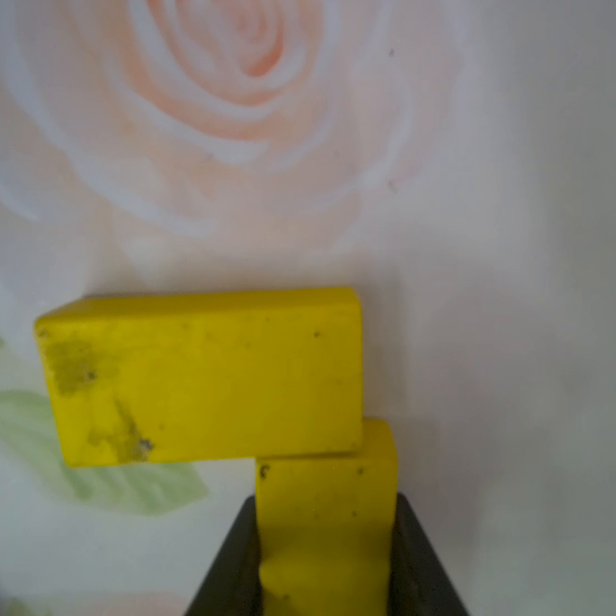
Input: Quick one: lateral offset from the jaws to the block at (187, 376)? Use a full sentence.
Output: Centering the tool tip on the block at (187, 376) calls for a sideways translation of 2.7 centimetres left.
